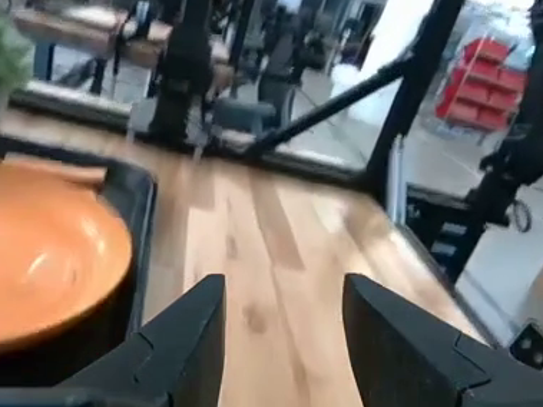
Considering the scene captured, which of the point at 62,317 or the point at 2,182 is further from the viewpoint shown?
the point at 2,182

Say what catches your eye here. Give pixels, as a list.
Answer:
- slim orange handle (59, 169)

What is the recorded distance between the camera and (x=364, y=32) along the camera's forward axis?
3975 millimetres

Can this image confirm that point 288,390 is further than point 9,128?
No

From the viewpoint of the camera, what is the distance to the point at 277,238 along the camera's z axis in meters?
0.572

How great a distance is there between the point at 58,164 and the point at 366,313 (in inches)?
21.73

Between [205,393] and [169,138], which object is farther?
[169,138]

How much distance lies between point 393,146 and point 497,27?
4068 millimetres

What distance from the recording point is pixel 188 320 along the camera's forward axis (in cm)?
7.8

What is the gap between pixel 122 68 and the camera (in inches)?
69.99

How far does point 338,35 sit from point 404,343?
423.9 cm

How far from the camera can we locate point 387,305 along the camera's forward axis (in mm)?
87

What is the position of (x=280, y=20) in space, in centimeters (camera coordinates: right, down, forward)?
(3.7, -84.0, 215.8)

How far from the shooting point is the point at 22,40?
2.006 feet

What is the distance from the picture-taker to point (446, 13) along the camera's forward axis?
75.1cm

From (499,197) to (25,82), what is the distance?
2.709 ft

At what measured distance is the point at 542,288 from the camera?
3001mm

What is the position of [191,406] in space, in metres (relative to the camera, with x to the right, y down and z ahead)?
(-0.012, 0.030, 0.067)
